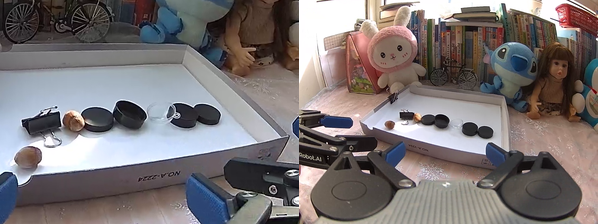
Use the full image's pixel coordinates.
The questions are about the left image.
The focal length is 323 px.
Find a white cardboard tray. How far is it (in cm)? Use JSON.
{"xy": [149, 172], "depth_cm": 24.5}
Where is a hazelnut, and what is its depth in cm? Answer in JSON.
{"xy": [27, 157], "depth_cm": 25.4}
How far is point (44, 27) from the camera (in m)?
0.516
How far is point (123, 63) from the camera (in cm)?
45.0
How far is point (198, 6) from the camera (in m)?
0.448
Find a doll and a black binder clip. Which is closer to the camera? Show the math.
Doll: pixel (261, 9), depth ≈ 50.0 cm
Black binder clip: pixel (41, 124), depth ≈ 29.9 cm
Compare the depths: 29.9 < 50.0
Closer: black binder clip
